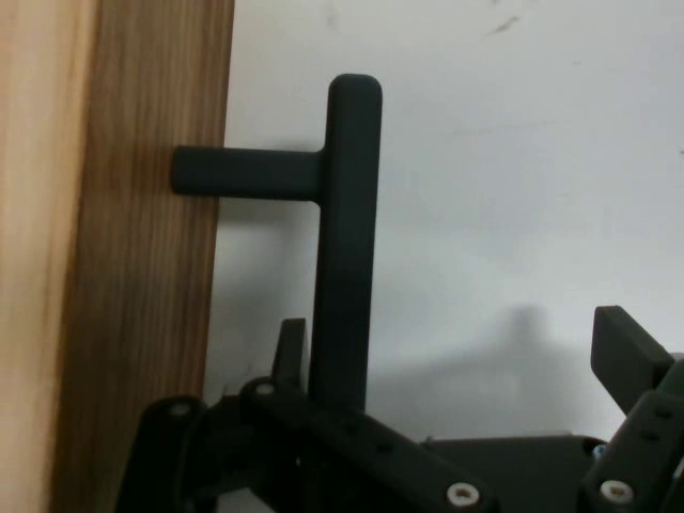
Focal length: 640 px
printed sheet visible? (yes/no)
no

